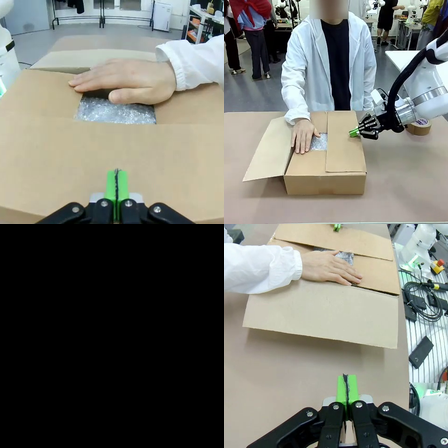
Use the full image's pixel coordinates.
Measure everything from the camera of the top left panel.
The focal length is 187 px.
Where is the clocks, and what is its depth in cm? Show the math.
Position in the image: (116, 110)
Endpoints: (79, 104), (154, 109)
Apparent size = √((154 − 79)² + (109 − 104)²) = 75 px
Real size ≈ 10.6 cm
Distance from the camera = focal length × real size ÷ apparent size = 187 × 10.6 ÷ 75 = 26.4 cm
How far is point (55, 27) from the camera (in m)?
3.433
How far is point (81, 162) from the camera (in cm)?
17.2
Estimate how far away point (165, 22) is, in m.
3.139
